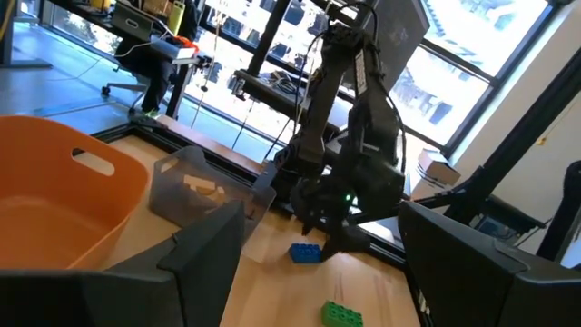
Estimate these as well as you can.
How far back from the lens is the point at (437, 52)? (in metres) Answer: 3.29
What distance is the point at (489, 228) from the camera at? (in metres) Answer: 3.43
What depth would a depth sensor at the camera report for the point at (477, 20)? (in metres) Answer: 3.13
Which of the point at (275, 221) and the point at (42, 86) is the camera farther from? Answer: point at (42, 86)
